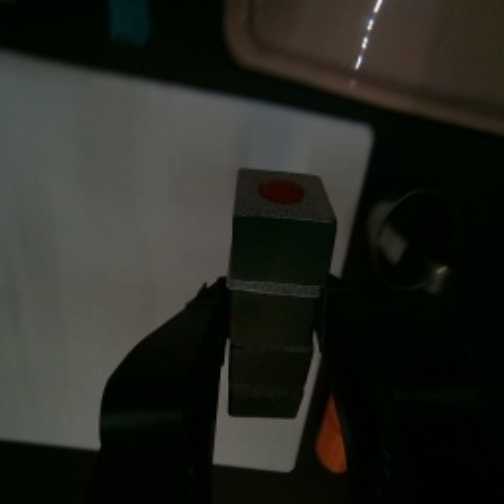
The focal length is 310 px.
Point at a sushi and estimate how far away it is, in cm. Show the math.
Location: (280, 266)
Endpoints: (232, 291), (318, 300)
Size in the image = sqrt((318 - 232)^2 + (300 - 291)^2) = 86 px
Real size ≈ 3.5 cm
Depth = focal length * real size / size in the image = 310 * 3.5 / 86 = 12.6 cm
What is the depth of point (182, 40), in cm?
20.0
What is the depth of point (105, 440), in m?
0.070
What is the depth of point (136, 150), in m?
0.225
